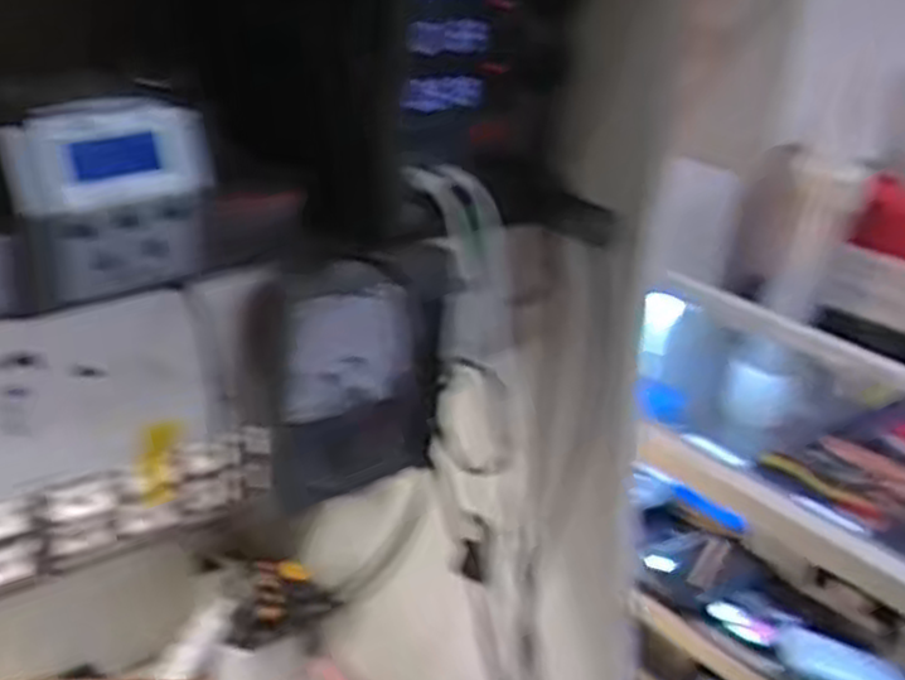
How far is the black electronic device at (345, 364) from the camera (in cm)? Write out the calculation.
Edge pixels: (364, 253), (339, 496)
Physical span: about 14.2 cm
Span in the image = sqrt((364 - 339)^2 + (496 - 253)^2) = 244 px
Focal length: about 1000 px
Depth = focal length * physical span / span in the image = 1000 * 14.2 / 244 = 58.2 cm
